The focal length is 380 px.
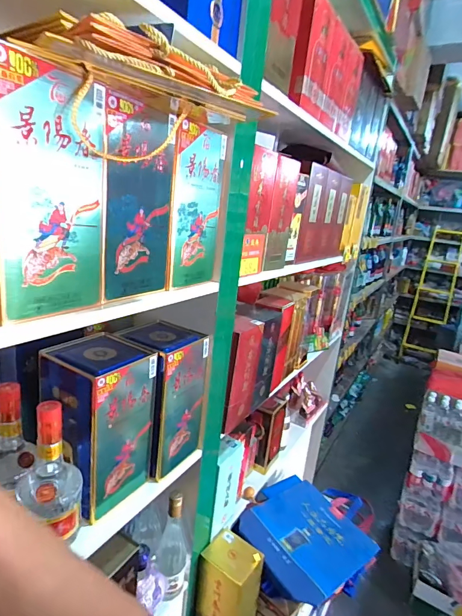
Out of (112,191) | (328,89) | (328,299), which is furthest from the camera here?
(328,299)

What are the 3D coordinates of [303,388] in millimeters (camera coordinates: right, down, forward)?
(347, 388, 1813)

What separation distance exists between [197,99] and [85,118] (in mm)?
143

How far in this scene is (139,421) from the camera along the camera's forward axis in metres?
0.685

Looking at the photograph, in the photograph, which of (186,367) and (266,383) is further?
(266,383)

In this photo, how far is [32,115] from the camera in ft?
1.288

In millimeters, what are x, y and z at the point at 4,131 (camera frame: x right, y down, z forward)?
(-224, -174, 374)

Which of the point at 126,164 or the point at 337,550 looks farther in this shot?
the point at 337,550

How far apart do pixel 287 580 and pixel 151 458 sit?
0.603 m

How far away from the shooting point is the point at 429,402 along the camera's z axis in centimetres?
193.7

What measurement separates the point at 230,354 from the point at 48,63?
0.630 m

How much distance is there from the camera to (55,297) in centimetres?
46.2

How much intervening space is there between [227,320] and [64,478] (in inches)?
16.55

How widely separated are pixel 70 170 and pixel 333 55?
93.7 centimetres

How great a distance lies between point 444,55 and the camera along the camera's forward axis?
2182 millimetres

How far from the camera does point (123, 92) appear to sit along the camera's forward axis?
1.569 feet

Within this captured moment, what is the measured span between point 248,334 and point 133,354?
32.8 cm

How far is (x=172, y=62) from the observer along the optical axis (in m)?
0.417

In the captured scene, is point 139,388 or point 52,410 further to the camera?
point 139,388

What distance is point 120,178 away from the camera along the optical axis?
51.7 cm

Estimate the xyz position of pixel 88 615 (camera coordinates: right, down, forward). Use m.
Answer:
(-0.110, 0.237, 0.292)

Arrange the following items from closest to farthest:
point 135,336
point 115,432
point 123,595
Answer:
point 123,595 < point 115,432 < point 135,336

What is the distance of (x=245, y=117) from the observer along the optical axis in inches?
20.84
